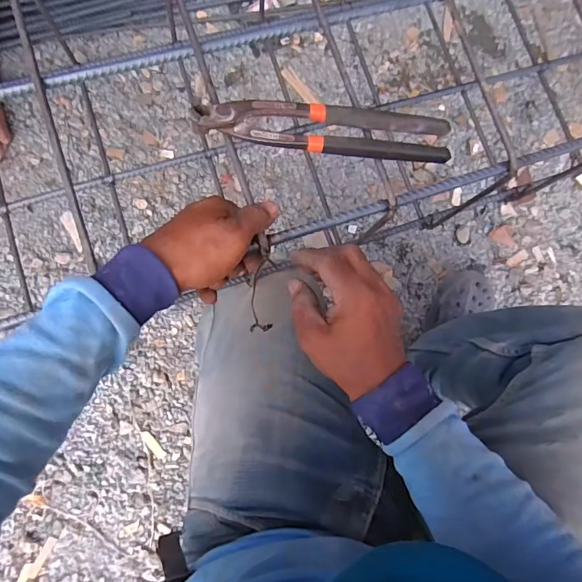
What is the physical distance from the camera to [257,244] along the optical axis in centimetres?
37.3

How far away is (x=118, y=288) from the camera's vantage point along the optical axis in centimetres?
27.9

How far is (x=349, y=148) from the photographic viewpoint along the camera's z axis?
1.217 feet

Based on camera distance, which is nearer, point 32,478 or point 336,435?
point 32,478

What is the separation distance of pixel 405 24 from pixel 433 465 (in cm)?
85.6

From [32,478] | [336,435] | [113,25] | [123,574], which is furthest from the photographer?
[113,25]

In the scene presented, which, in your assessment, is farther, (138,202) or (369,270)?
(138,202)

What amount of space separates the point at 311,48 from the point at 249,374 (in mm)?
663

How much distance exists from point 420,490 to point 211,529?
9.63 inches

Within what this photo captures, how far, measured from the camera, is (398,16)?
0.84 metres

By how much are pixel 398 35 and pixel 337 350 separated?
2.555ft

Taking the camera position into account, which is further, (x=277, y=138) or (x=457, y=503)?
(x=277, y=138)

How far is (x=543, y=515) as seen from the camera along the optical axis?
29.6 centimetres

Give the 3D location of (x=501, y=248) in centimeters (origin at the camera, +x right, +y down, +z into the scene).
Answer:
(40.1, -8.1, 81.9)

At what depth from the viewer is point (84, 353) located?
271 mm

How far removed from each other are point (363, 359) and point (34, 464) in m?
0.23

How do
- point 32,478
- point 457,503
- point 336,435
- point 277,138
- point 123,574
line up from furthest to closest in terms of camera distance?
1. point 123,574
2. point 336,435
3. point 277,138
4. point 457,503
5. point 32,478

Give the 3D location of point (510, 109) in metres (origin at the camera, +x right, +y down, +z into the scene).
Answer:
(0.435, -0.360, 0.853)

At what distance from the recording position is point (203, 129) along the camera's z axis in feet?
1.16

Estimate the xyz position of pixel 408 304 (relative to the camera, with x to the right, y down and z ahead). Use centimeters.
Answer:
(21.9, 2.6, 79.7)

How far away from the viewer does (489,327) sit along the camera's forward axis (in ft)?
1.93

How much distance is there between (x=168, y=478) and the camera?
27.80 inches

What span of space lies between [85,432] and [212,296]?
489 mm
